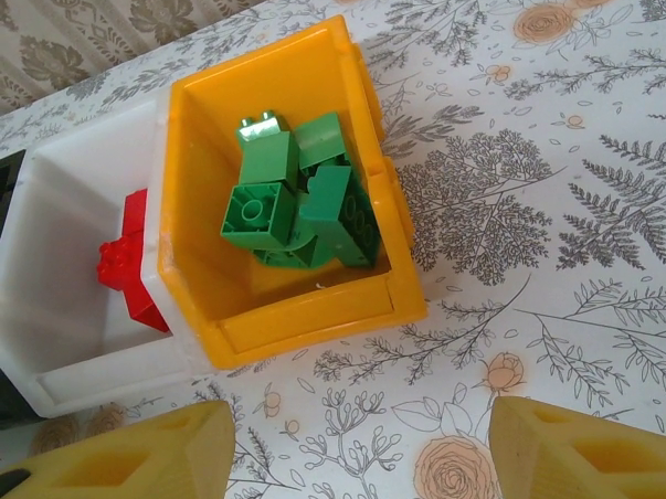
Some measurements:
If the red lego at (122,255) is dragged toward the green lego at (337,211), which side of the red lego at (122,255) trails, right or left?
left

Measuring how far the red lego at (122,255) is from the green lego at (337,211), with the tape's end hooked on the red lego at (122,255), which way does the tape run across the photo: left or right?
right

